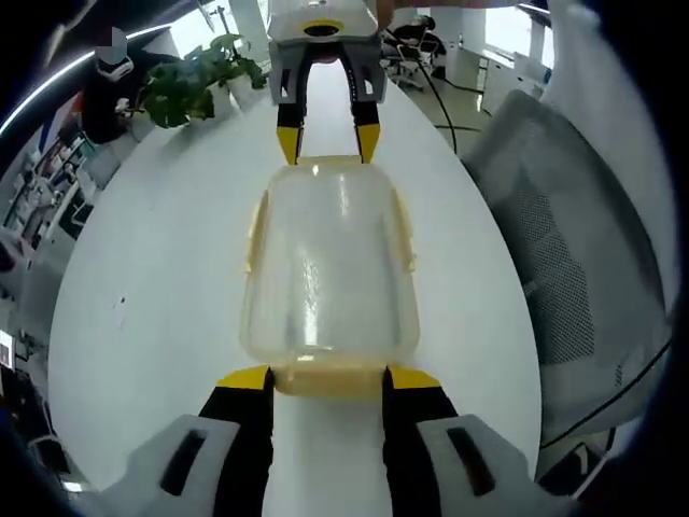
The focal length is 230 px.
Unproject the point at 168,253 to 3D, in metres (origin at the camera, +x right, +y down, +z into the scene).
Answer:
(-0.285, -0.013, 0.301)

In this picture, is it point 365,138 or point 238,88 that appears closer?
point 365,138

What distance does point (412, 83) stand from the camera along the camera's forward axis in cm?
222.3

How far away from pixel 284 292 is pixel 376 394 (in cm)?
11.8

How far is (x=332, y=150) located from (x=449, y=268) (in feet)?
0.891

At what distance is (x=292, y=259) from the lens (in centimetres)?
20.7

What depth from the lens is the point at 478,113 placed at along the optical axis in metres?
1.917

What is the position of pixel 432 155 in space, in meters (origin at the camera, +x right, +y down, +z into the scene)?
(0.154, -0.177, 0.331)

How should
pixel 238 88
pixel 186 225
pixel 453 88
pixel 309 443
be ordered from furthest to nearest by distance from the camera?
pixel 453 88
pixel 238 88
pixel 186 225
pixel 309 443

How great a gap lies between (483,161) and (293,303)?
1.149 feet

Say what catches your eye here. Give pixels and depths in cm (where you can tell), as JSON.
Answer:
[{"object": "container", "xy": [328, 269], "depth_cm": 20.1}, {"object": "chair", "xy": [576, 248]}, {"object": "plant", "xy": [188, 86]}]

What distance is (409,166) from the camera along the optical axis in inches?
12.57

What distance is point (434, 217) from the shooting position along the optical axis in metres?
0.267

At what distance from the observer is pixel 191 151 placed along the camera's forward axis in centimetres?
47.8

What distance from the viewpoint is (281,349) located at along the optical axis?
0.172 meters

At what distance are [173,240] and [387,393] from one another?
390mm

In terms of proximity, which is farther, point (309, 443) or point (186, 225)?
point (186, 225)

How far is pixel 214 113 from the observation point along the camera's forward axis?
0.490 m
